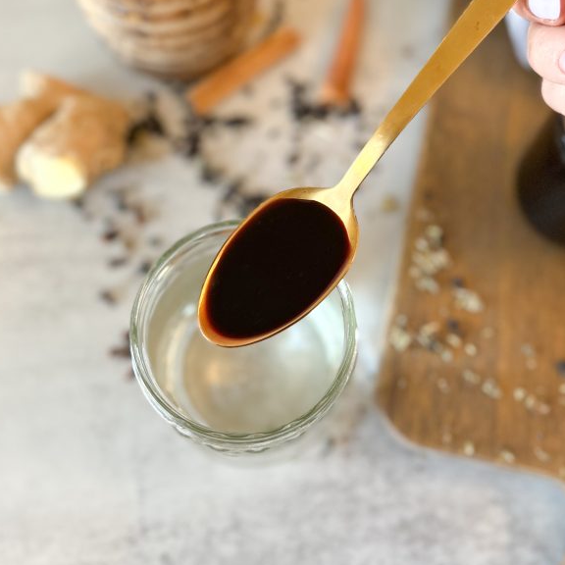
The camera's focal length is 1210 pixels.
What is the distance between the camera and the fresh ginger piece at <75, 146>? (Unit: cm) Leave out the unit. 53.6
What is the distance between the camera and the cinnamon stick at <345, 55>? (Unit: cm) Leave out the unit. 58.6
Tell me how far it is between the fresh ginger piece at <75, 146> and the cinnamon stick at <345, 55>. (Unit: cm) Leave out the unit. 14.1
